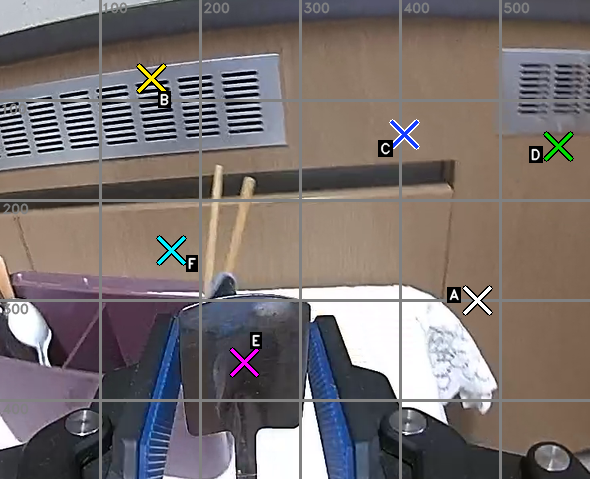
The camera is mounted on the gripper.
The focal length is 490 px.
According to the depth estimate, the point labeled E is 4.5in from the camera.
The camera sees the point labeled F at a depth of 18.6in.
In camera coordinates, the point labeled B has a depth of 15.1in.
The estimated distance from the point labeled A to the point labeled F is 12.8in.
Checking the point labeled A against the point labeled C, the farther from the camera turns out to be the point labeled A.
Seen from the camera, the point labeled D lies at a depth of 16.3in.
